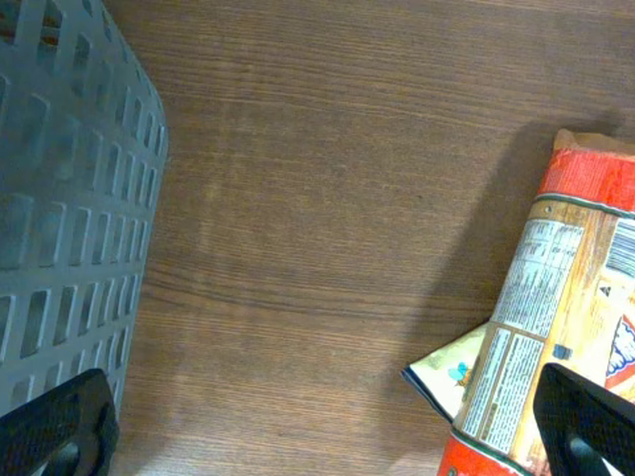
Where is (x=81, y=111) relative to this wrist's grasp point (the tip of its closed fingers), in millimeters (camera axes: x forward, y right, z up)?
(110, -113, 94)

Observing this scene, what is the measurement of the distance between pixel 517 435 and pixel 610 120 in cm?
26.1

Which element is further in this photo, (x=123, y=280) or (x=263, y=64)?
(x=263, y=64)

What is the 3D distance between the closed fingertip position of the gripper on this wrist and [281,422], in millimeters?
268

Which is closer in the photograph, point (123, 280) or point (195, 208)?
point (123, 280)

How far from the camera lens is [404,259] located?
1.120 feet

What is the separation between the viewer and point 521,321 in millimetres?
284

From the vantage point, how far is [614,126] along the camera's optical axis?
0.343m

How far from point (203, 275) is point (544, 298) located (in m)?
0.250

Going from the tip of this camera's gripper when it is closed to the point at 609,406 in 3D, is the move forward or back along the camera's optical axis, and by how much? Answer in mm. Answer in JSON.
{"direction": "back", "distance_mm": 22}

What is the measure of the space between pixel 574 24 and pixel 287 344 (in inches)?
13.90

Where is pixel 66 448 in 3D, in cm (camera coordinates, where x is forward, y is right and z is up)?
(8.4, -4.9, -4.1)

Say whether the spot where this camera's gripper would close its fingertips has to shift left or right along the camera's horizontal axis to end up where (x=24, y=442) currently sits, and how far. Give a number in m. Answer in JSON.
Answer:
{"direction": "left", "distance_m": 0.049}

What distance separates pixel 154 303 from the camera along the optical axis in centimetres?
34.4

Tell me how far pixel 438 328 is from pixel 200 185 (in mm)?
222

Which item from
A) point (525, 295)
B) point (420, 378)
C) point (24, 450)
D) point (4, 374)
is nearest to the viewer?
point (24, 450)

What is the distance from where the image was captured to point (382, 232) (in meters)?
0.343

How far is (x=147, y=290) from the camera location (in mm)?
344

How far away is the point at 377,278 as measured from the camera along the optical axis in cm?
34.1

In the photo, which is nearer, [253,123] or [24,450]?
[24,450]

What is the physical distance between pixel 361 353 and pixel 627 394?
0.615 ft

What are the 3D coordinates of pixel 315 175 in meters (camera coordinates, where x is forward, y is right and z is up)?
(0.346, -0.001, 0.050)

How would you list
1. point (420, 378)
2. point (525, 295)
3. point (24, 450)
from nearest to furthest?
point (24, 450)
point (525, 295)
point (420, 378)

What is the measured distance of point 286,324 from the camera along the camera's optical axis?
13.41 inches

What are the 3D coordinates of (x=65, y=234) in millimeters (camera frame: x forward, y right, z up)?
(203, -118, 2)

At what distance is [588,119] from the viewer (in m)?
0.344

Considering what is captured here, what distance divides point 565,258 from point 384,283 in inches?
5.09
